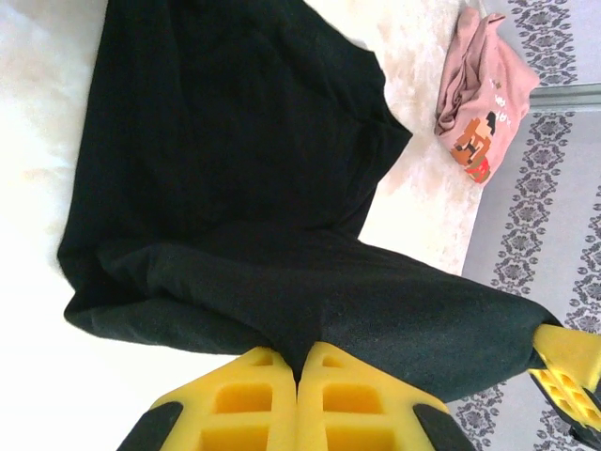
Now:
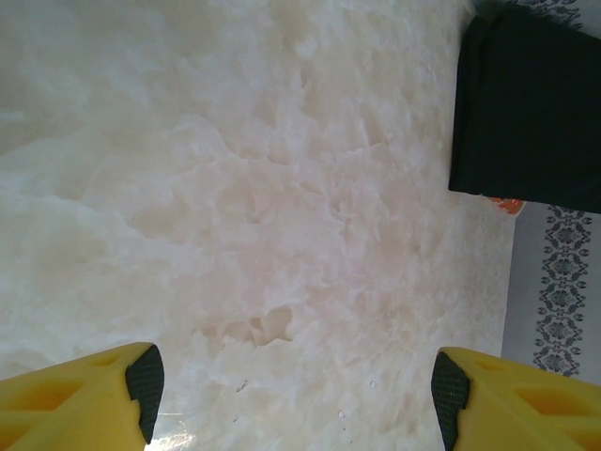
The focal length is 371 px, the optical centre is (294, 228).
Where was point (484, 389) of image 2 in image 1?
on the gripper
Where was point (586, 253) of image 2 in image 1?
[543, 231]
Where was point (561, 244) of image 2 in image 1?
[521, 222]
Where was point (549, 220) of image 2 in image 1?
[515, 198]
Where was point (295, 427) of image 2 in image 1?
hidden
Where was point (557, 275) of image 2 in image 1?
[513, 250]
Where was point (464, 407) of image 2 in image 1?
on the gripper
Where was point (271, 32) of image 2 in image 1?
out of view
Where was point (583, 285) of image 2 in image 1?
[535, 260]
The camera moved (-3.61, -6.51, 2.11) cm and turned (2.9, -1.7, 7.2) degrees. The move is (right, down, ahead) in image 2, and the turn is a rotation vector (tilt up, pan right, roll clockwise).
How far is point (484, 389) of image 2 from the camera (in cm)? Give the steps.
In image 1: it moves with the camera, so can't triangulate
Depth ≈ 7.0 cm
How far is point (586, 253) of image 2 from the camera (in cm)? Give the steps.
In image 1: (543, 231)
Lens distortion: small
With the camera's turn undone = (543, 231) rotated by (-2.9, 1.7, -7.2) degrees = (559, 217)
Disparity in y = 217 − 253 = -36 px
Pixels from centre = 217 − 228 = -11 px
Depth = (focal length × move down − pixels from centre × move ahead) / disparity = (371 × (-6.51) − (-11) × 2.11) / (-36) = (-2415.21 − (-23.21)) / (-36) = -2392 / (-36) = 66.4 cm
